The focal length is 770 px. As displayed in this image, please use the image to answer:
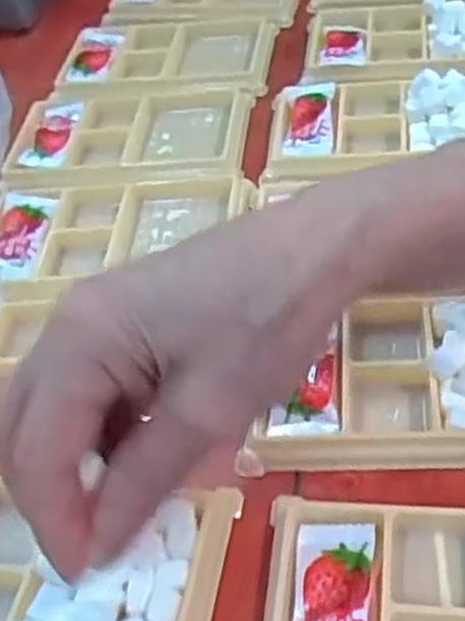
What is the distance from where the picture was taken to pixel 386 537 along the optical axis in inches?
10.24

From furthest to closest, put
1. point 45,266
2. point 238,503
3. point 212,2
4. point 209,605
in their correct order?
point 212,2, point 45,266, point 238,503, point 209,605

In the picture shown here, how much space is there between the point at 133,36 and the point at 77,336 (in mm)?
355

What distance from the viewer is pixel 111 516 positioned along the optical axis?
231mm

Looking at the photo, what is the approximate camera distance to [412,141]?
40.6cm

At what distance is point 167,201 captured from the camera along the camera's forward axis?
0.411 m

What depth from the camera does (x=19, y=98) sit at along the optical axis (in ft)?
1.784

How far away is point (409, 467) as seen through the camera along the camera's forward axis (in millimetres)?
286

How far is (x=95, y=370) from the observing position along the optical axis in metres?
0.212

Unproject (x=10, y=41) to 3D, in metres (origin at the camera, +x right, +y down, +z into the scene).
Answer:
(-0.152, -0.185, 0.541)

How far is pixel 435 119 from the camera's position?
1.317 ft

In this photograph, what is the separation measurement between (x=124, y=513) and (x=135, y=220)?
21.0 centimetres

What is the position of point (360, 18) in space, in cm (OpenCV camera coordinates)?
(8.3, -18.9, 48.9)

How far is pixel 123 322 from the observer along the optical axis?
8.26 inches

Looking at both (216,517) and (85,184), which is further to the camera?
(85,184)

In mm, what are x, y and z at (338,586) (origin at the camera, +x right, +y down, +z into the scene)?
(34, 88, 252)

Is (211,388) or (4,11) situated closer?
(211,388)

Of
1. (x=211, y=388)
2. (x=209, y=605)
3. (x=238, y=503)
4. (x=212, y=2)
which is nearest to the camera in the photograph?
(x=211, y=388)

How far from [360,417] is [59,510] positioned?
0.117 meters

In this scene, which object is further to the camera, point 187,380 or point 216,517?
point 216,517

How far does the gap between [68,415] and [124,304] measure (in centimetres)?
3.4

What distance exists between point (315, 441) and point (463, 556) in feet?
0.215

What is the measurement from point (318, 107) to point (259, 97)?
0.170 feet
